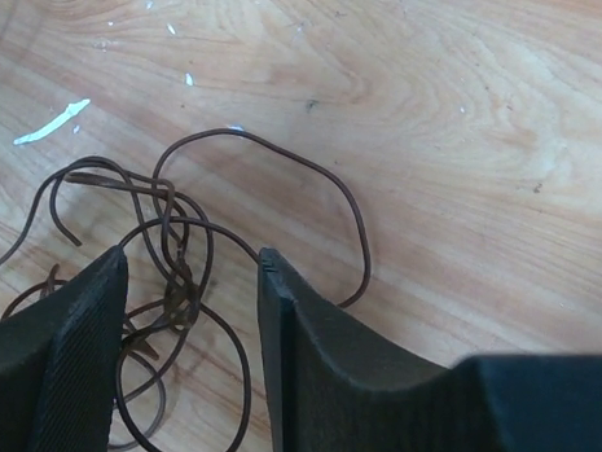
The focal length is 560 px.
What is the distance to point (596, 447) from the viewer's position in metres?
0.03

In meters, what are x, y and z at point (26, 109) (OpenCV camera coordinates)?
(-0.104, -0.044, 0.196)

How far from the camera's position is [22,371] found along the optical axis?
0.07 metres

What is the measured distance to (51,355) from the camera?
0.07m

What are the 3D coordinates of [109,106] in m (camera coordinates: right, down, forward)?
(-0.069, -0.043, 0.192)

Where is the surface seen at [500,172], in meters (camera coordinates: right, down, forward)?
(0.057, -0.016, 0.172)

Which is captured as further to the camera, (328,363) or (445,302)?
(445,302)

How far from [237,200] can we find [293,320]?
0.296 feet

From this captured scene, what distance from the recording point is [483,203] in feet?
0.56

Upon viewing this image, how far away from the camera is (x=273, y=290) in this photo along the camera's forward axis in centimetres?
11.3

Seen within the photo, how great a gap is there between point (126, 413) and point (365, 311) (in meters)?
0.08

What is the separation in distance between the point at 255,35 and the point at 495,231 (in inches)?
3.88

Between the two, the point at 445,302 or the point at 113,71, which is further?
the point at 113,71

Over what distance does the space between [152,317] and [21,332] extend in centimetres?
9.7

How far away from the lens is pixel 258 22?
18.8 centimetres

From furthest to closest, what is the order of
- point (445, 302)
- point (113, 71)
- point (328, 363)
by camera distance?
point (113, 71), point (445, 302), point (328, 363)

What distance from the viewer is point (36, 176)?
0.631 ft

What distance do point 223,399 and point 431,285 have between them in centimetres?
7.2

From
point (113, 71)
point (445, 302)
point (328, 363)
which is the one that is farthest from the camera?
point (113, 71)

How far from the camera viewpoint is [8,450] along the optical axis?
58mm

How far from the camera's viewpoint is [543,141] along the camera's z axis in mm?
172

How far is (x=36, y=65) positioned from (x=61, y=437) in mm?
165
